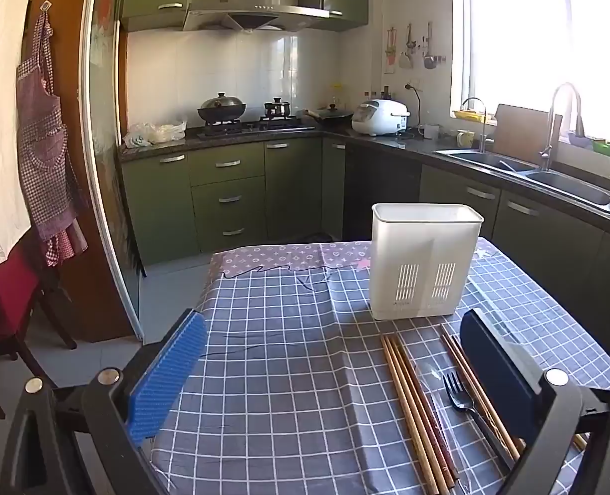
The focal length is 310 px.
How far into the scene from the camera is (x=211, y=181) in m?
1.715

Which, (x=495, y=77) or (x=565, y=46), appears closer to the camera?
(x=565, y=46)

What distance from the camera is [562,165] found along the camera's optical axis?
0.999m

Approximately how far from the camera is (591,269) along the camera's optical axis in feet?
1.972

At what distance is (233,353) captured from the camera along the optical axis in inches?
14.68

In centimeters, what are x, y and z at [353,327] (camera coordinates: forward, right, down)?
(41.2, 6.5, 11.1)

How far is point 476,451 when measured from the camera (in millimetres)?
221

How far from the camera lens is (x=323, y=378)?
0.335 meters

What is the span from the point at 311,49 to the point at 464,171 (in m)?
1.787

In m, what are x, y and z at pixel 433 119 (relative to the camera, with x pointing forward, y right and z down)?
(1.659, 0.782, -0.788)

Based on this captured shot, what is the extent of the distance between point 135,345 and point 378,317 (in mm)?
1300

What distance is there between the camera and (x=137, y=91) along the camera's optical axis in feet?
5.549

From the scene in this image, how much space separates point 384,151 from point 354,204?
430 mm

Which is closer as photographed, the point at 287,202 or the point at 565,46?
the point at 565,46

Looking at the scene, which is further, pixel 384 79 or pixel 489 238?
pixel 384 79

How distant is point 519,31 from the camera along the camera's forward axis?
1.013m

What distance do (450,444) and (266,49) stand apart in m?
2.442

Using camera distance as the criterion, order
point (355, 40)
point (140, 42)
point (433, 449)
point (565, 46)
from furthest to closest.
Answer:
point (355, 40) > point (140, 42) > point (565, 46) > point (433, 449)

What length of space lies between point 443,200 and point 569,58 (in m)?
1.024

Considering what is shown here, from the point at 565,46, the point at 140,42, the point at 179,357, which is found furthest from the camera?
the point at 140,42

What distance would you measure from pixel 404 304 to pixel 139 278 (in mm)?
1712

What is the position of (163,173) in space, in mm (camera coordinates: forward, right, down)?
(1569, -802, -401)

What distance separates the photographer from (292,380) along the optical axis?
1.095 feet
